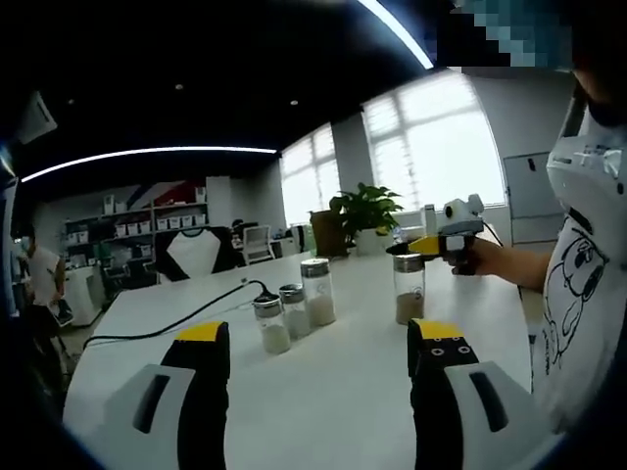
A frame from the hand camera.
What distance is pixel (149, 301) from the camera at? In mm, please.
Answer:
I'd say 520 millimeters.
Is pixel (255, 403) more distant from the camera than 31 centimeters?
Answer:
no
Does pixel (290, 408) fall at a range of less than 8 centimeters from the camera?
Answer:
no
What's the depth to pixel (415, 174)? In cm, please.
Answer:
The depth is 234.6 centimeters.
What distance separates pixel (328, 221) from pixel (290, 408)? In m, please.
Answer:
Straight line: 0.998 meters.
